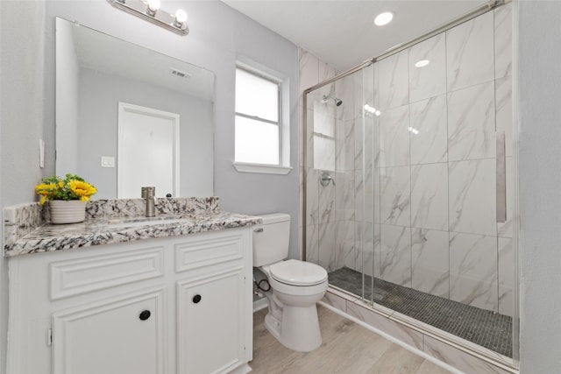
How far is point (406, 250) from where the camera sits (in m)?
2.21

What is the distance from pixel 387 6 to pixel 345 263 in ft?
7.49

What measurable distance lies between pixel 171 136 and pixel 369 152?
5.51 feet

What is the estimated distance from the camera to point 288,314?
157cm

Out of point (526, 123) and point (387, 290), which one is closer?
point (526, 123)

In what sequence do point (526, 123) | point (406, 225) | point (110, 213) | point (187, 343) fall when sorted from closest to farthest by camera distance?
point (526, 123) < point (187, 343) < point (110, 213) < point (406, 225)

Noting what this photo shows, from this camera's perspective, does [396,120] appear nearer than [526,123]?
No

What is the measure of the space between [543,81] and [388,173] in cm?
195

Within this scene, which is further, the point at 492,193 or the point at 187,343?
the point at 492,193

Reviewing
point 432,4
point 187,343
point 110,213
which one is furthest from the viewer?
point 432,4

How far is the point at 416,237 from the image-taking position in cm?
217

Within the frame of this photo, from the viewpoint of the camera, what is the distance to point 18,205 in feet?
2.49

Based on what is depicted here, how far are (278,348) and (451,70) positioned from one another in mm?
2575

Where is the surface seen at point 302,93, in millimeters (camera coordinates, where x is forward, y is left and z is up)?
(2361, -228, 957)

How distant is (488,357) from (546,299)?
138 cm

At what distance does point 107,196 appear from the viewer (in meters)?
1.31

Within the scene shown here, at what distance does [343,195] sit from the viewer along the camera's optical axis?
238 centimetres

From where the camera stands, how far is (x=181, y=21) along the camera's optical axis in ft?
4.87

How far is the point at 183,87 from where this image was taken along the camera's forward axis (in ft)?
5.27

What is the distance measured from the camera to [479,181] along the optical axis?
1.86 metres

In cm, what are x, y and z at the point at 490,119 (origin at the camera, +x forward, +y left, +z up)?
(179, -162, 52)

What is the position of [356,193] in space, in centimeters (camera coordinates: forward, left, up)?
(225, -74, -6)

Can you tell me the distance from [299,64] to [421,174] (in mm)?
1592
